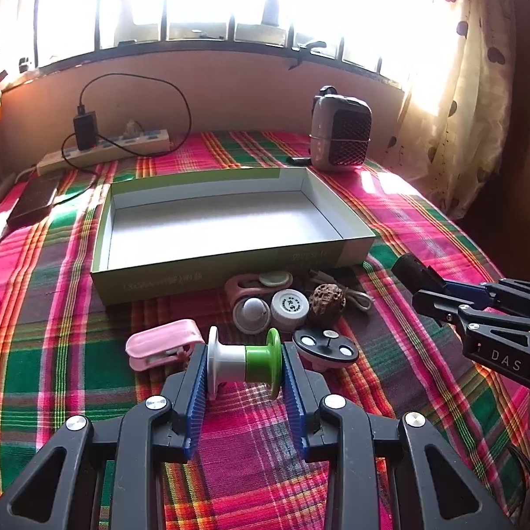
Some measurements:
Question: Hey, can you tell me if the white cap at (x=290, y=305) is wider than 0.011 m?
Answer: Yes.

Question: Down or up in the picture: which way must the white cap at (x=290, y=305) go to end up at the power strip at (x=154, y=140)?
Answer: Up.

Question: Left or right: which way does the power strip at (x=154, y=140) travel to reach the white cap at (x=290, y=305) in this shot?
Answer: Right.

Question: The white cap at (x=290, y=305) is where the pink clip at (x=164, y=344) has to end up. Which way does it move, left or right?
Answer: Right.

